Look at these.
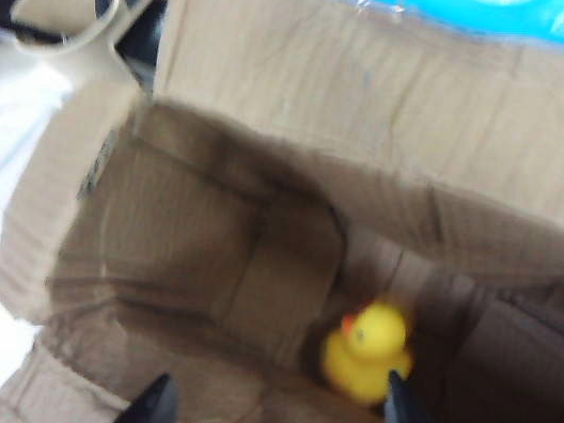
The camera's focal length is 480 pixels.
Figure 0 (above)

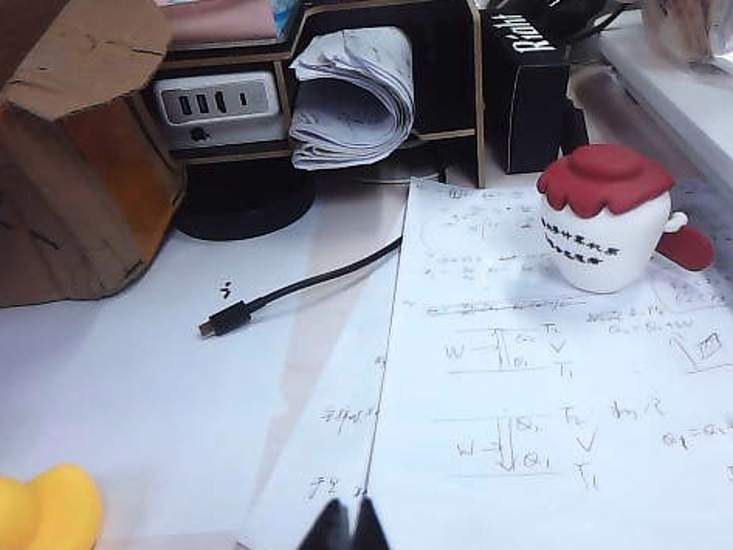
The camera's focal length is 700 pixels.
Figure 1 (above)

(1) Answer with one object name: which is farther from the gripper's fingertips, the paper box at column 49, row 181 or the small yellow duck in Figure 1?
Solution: the paper box
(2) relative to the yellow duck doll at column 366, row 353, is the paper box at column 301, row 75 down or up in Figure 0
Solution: up
